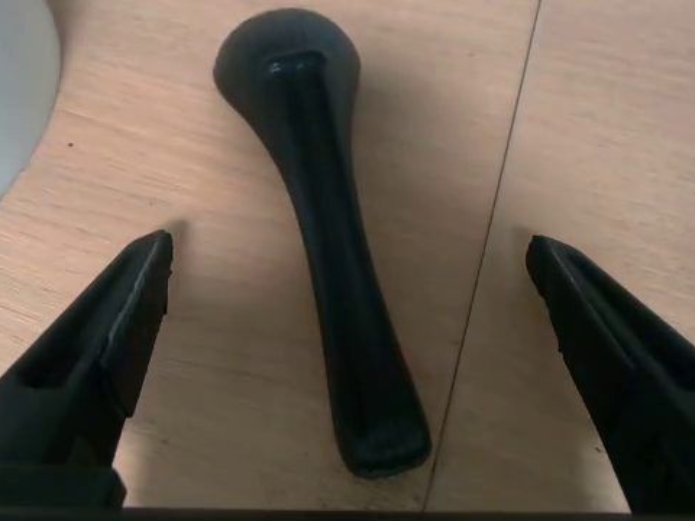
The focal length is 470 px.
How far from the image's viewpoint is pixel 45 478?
5.8cm

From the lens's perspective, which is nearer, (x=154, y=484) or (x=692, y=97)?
(x=154, y=484)

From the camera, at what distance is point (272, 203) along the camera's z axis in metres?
0.15

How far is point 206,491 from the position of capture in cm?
12.3

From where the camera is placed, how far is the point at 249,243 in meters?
0.14

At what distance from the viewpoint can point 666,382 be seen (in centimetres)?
8.2

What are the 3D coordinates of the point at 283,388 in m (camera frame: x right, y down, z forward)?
(-0.018, 0.036, 0.133)

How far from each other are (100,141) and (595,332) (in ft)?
0.50

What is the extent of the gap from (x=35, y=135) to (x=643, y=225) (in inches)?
7.80

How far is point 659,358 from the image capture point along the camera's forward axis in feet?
0.29

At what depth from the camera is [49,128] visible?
0.500ft

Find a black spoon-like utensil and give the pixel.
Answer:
[323, 275]

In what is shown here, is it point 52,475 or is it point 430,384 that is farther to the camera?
point 430,384

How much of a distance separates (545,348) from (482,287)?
0.03m

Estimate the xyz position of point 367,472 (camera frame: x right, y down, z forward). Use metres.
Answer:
(0.005, 0.054, 0.120)

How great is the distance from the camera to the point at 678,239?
0.503 ft

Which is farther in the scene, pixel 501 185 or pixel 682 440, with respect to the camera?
pixel 501 185

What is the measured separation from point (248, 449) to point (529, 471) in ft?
0.26
